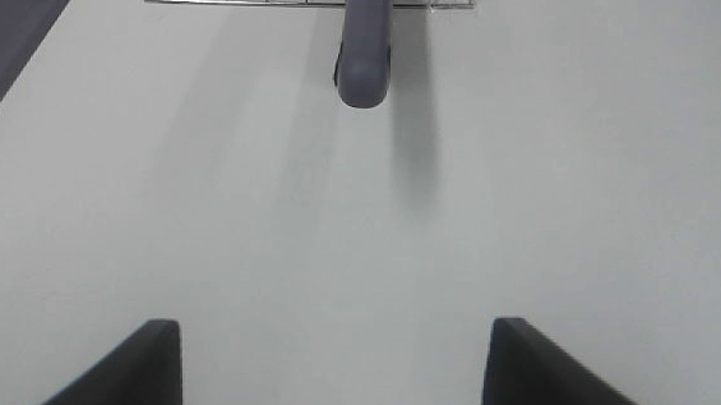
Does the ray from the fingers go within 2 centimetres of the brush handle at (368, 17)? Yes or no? no
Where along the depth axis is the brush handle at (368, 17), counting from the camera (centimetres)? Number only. 34.8
